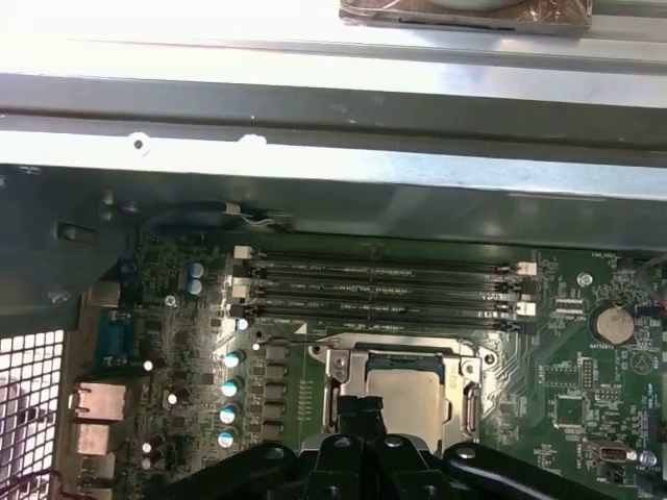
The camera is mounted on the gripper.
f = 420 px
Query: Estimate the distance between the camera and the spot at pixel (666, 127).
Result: 0.081 metres
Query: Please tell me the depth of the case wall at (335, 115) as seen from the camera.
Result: 0.081 metres
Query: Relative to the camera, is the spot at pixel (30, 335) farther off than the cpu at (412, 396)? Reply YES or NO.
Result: NO
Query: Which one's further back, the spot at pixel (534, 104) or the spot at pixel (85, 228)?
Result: the spot at pixel (85, 228)
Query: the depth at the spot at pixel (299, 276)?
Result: 0.227 metres
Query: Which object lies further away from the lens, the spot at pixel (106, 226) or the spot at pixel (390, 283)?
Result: the spot at pixel (390, 283)
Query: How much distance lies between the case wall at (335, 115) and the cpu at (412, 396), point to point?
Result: 0.173 metres
